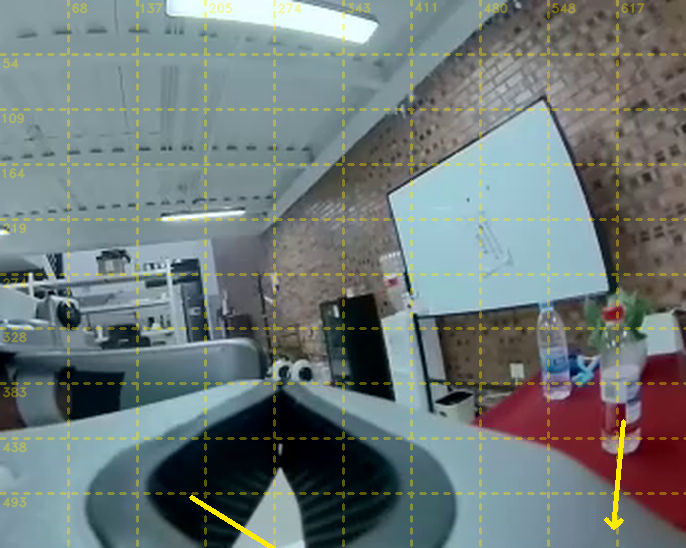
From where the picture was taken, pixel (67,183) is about 2.67 m away.
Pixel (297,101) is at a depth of 2.65 m.
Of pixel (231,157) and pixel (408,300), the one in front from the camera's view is pixel (408,300).
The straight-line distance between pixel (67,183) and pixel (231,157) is 2.19 m.
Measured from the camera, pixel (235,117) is 2.62 m away.
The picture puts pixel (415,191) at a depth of 1.98 m.
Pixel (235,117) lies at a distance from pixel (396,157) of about 1.62 m.
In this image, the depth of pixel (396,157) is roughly 2.49 m.
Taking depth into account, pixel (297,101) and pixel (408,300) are 2.13 m apart.
